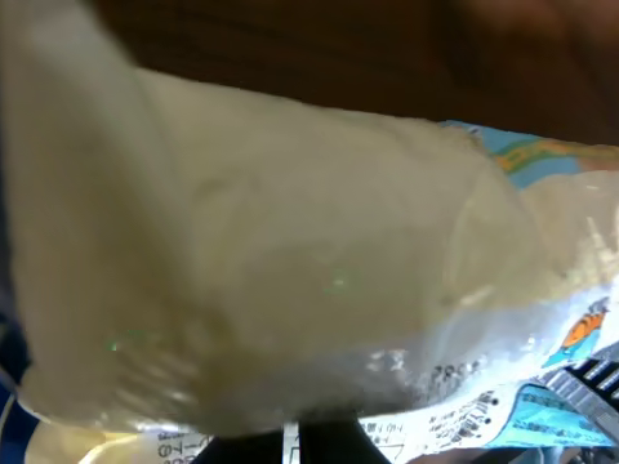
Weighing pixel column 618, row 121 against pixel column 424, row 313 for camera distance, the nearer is pixel column 424, row 313.
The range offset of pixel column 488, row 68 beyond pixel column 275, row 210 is 3.3 cm.
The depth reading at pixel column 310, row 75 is 7.4 cm.
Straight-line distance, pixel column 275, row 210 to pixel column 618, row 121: 14.7 cm.
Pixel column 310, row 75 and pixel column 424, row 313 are 4.7 cm apart.
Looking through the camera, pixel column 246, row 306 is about 6.7 cm away.
